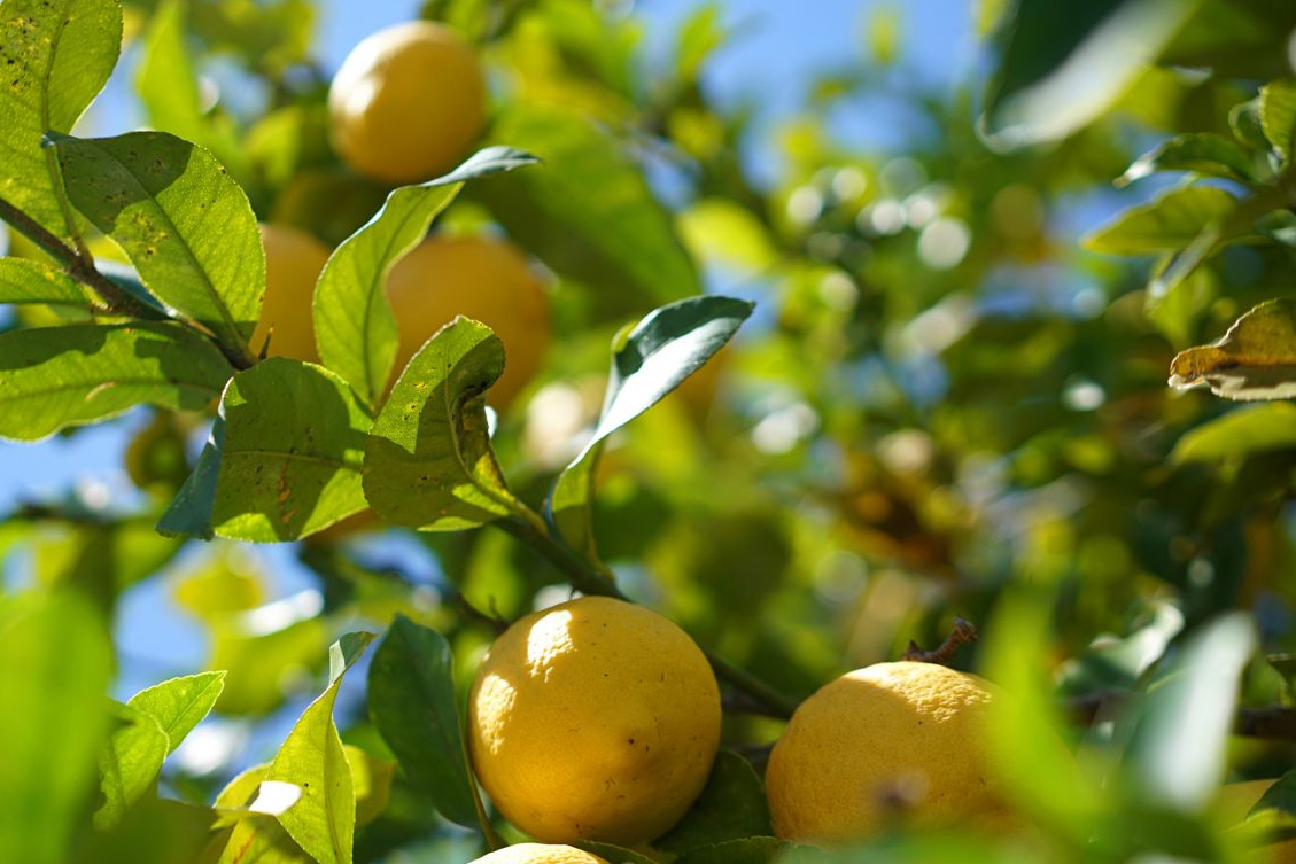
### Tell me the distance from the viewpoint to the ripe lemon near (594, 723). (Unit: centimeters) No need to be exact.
approximately 49 centimeters

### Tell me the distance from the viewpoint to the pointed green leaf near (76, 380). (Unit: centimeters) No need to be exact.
approximately 54 centimeters

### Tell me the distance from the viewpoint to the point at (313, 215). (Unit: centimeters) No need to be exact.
approximately 77 centimeters

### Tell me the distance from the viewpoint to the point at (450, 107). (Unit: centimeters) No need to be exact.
approximately 73 centimeters

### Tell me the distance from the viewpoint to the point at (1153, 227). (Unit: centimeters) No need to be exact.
approximately 58 centimeters

